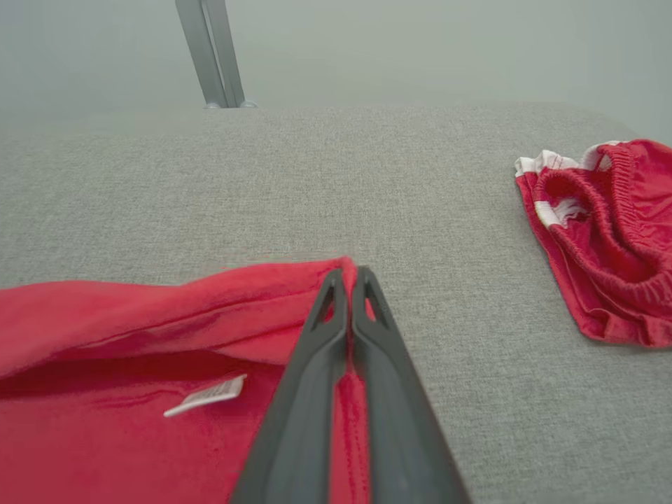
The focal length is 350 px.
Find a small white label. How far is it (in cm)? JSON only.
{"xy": [208, 395], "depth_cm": 14.4}
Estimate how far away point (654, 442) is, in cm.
15.2
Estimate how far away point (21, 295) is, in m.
0.169
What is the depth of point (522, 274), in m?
0.209
